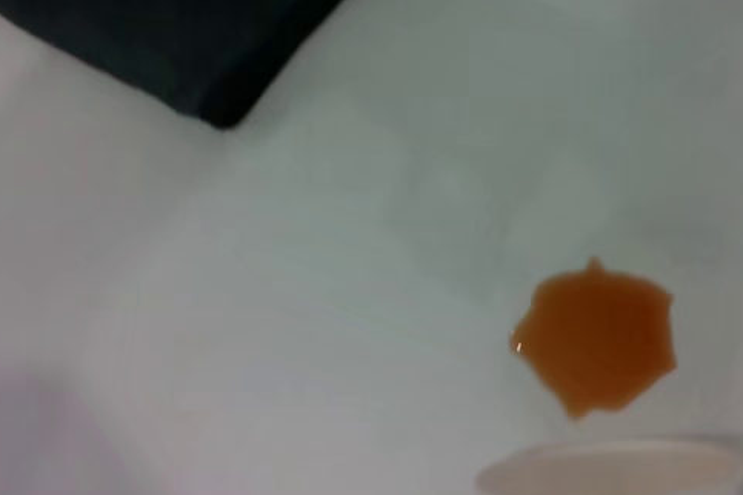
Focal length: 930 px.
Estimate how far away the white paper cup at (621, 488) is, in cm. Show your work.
True size ≈ 8.3 cm
Edge pixels: (477, 488), (742, 488)
Size in the image = 742 − 477 = 265 px
Distance from the camera = focal length × true size ÷ size in the image = 930 × 8.3 ÷ 265 = 29.1 cm
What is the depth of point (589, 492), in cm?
29.6
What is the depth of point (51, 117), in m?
0.337
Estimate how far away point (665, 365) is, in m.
0.302
